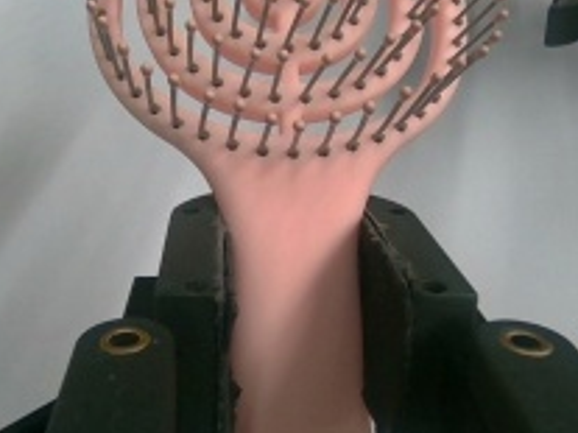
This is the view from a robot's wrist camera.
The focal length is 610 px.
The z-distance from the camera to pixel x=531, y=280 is 10.3 in.
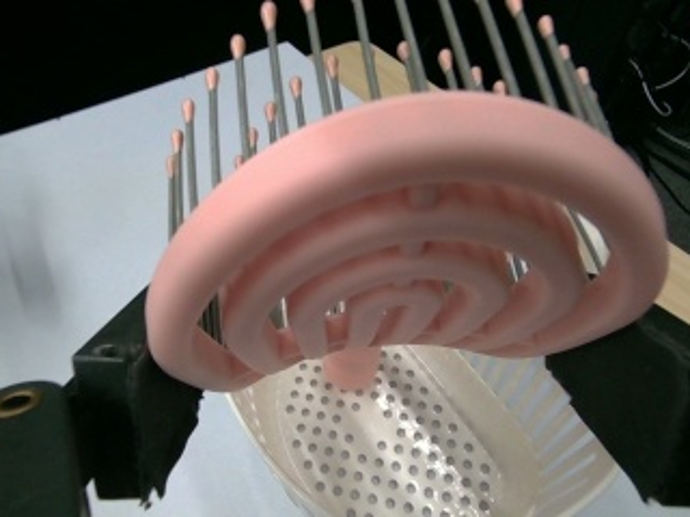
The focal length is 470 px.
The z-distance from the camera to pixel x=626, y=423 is 3.0 in.
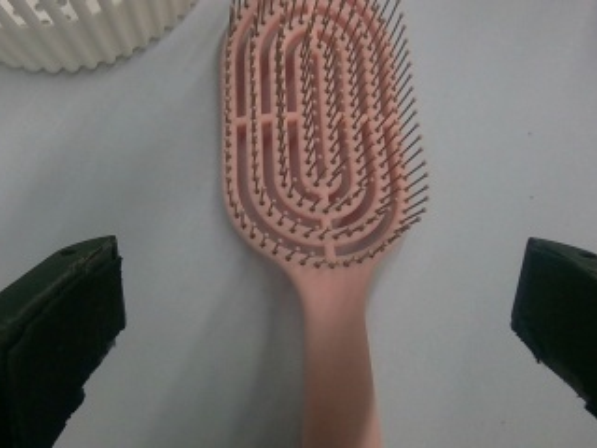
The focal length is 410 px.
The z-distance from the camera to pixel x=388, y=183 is 6.1 in.
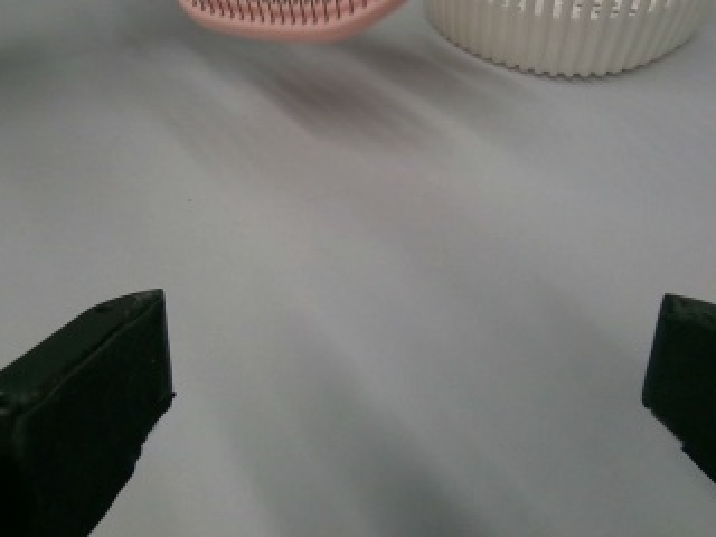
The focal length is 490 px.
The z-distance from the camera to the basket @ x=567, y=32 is 8.5 in.
